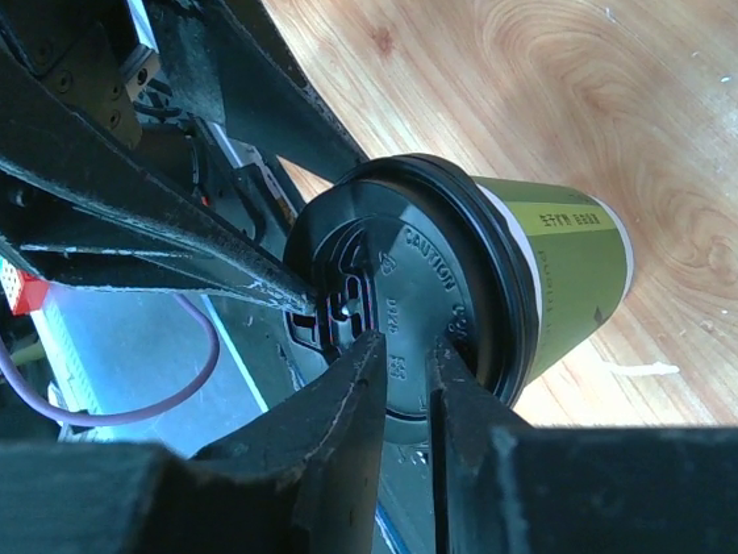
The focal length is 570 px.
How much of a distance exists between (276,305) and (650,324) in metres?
0.149

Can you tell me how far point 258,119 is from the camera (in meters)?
0.191

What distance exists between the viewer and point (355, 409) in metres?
0.099

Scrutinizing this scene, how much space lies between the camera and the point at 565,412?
0.838ft

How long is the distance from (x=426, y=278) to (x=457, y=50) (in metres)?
0.166

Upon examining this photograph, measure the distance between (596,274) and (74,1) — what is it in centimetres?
17.0

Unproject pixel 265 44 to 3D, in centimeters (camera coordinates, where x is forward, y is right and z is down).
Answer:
(16.8, -3.0, -6.8)

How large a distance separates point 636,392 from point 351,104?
0.709ft

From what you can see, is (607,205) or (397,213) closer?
(397,213)

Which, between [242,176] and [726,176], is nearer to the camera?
[726,176]

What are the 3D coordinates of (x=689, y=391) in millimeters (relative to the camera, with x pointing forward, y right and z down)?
(212, 128, 46)

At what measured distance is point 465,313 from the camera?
0.455 feet

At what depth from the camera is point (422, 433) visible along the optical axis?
0.513 ft

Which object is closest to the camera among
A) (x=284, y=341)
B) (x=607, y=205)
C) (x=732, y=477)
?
(x=732, y=477)

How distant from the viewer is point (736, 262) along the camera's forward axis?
19.2 centimetres

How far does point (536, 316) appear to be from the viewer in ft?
0.477

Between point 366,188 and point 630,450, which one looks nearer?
point 630,450

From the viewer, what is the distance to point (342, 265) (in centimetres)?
16.8

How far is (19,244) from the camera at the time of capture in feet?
0.515

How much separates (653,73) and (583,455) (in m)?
0.215

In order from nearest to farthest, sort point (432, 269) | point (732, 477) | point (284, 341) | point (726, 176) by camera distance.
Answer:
point (732, 477) → point (432, 269) → point (726, 176) → point (284, 341)

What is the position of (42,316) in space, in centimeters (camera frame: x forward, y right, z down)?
(84.8, -45.8, 5.6)
